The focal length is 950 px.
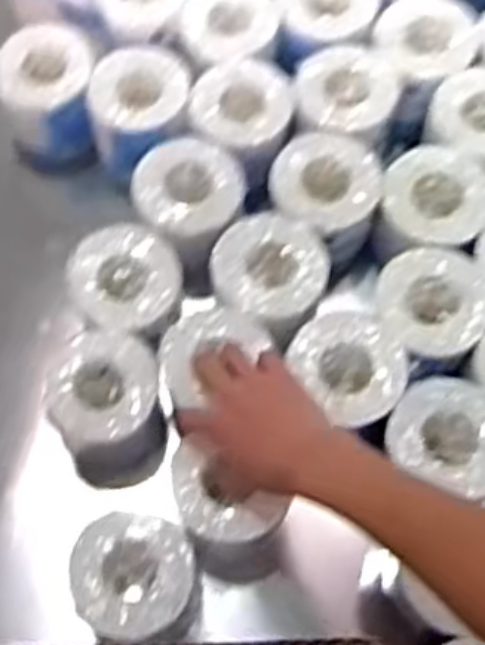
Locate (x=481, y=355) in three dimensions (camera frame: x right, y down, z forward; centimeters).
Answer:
(19.0, 2.5, 78.7)

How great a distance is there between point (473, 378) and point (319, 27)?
36.6 cm

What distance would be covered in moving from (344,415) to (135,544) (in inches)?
7.70

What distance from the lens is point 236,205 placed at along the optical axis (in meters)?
0.83

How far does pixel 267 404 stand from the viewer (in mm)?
674

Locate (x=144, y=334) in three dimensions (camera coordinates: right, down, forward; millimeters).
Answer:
(-82, 10, 790)

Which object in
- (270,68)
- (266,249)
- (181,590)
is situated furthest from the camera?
(270,68)

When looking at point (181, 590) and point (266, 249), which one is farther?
point (266, 249)

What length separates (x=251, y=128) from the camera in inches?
33.70

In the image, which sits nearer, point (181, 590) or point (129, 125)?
point (181, 590)

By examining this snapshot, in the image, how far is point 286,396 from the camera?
673mm

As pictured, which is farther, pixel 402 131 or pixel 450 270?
pixel 402 131

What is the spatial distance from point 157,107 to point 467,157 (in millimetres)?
280

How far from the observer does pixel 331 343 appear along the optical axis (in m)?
0.79

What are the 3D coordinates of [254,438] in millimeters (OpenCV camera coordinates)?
(7, 80, 672)

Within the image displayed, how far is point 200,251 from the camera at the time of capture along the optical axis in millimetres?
834

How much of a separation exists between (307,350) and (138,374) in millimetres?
140

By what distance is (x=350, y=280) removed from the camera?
96.6 centimetres

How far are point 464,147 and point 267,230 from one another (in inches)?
7.61

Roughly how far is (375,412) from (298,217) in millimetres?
180

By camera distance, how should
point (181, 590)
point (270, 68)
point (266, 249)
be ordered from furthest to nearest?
point (270, 68), point (266, 249), point (181, 590)

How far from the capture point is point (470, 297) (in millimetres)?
804

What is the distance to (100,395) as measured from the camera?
767 millimetres
